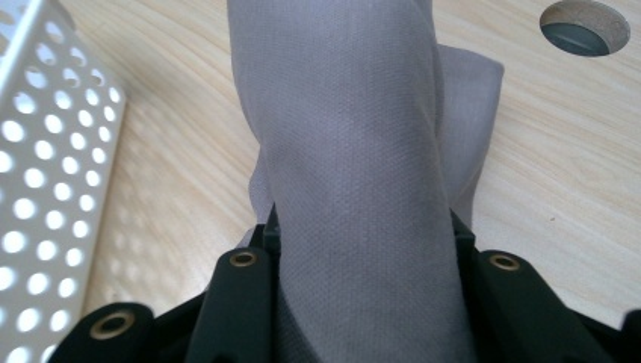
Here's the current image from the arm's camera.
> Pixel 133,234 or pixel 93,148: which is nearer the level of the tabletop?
pixel 133,234
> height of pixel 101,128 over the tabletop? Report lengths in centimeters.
about 2.0 centimeters
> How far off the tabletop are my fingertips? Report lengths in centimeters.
about 5.6 centimeters
